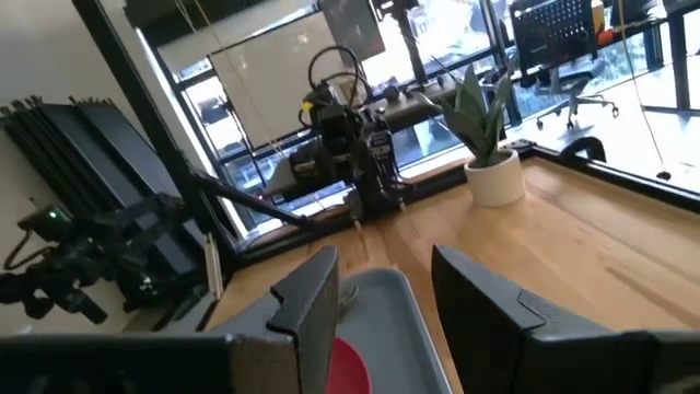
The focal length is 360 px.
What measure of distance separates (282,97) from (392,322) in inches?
121.63

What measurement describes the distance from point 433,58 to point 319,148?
3327 mm

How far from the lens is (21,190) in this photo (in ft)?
7.242

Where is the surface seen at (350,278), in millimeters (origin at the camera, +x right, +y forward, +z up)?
(-10, 559, -127)

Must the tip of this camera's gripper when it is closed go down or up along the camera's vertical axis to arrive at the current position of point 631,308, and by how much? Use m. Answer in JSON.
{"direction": "down", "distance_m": 0.090}

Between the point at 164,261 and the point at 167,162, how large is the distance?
309 mm

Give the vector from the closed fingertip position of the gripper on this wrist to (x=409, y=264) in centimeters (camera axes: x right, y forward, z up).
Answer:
(7.4, 46.2, -8.9)

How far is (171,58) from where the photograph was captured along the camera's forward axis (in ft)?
10.659

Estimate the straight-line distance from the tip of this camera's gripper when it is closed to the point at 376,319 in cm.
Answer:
38.9

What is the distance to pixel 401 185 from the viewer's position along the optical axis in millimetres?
824

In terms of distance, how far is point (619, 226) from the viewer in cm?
46.2

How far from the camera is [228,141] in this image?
11.501 feet

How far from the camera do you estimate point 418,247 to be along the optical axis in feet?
1.996

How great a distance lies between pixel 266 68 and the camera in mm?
3176

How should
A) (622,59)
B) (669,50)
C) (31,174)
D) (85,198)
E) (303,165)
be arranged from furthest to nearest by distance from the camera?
1. (622,59)
2. (669,50)
3. (85,198)
4. (31,174)
5. (303,165)

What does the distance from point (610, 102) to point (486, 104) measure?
3.448 meters

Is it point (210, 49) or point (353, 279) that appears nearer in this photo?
point (353, 279)

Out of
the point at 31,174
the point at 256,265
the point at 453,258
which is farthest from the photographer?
the point at 31,174

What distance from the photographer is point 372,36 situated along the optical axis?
1213 mm

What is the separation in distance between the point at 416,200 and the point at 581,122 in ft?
10.749

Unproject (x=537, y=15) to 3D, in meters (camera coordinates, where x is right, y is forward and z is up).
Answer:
(1.069, 2.084, 1.074)

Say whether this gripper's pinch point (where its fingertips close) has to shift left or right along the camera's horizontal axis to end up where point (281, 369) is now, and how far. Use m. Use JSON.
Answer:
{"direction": "left", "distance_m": 0.021}

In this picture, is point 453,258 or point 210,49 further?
point 210,49

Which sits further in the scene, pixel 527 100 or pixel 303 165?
pixel 527 100

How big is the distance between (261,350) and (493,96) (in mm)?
635

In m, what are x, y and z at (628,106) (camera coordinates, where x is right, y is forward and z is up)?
(2.407, 3.119, 0.805)

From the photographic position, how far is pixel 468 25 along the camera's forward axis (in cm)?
346.0
